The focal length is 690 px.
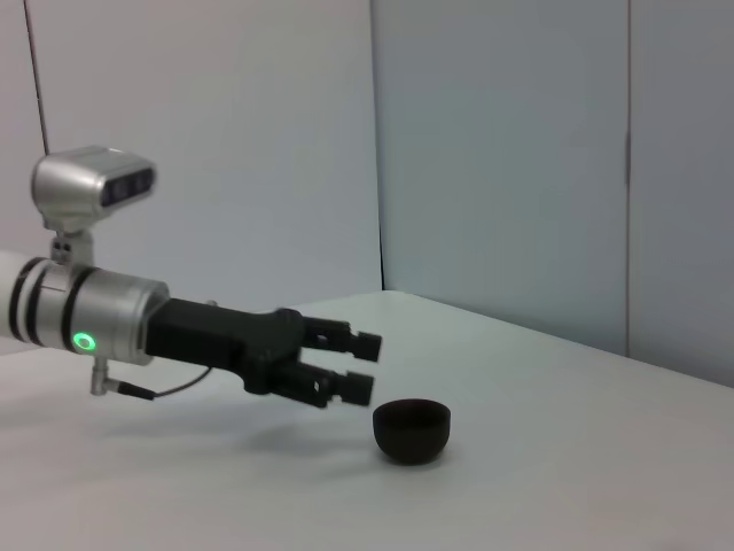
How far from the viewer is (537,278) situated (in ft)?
2.413

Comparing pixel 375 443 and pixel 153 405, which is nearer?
pixel 375 443

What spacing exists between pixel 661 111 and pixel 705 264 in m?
0.132

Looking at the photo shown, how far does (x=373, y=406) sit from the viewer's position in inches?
21.33

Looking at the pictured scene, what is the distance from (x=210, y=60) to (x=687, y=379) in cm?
58.6

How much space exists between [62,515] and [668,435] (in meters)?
0.384

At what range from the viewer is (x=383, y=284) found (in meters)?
0.964

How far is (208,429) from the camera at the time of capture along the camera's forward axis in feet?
1.689

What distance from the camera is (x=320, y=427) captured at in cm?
50.8

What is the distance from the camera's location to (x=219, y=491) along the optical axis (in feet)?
1.379

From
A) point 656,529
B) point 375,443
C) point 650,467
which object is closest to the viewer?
point 656,529

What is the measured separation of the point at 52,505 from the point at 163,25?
20.75 inches

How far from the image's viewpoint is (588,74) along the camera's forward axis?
0.637 metres

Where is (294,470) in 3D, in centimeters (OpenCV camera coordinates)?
(-5.1, 12.3, 44.4)

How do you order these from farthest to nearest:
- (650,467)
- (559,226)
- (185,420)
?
(559,226) > (185,420) > (650,467)

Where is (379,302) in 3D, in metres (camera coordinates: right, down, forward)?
(0.006, 0.032, 0.886)

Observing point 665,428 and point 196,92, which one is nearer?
point 665,428

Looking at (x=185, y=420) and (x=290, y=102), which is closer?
(x=185, y=420)

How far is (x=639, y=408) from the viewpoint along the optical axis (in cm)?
51.8

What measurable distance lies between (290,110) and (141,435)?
1.528 ft

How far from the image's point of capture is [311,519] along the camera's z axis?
15.21 inches

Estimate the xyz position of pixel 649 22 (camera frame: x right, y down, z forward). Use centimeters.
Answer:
(22.7, -21.0, 57.8)

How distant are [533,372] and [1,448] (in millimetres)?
419
